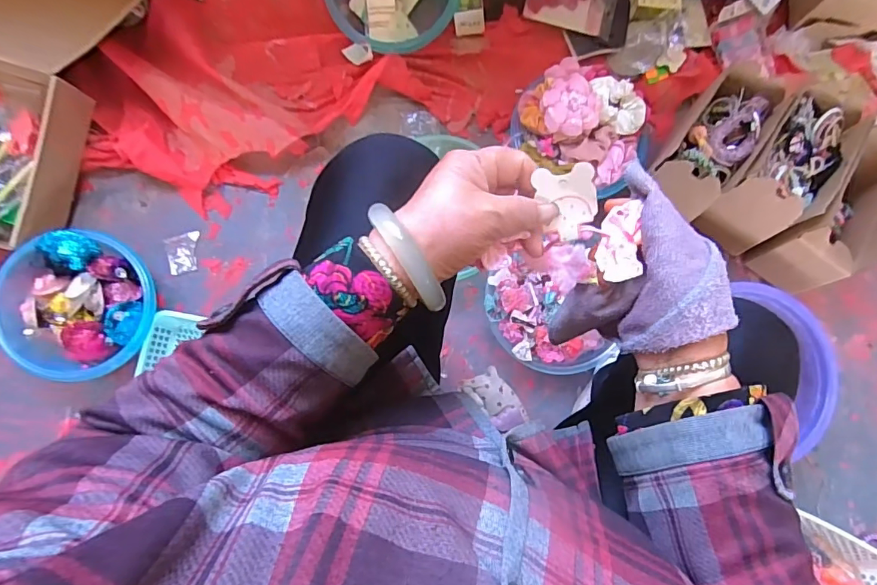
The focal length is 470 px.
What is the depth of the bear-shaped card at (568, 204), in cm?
31.6
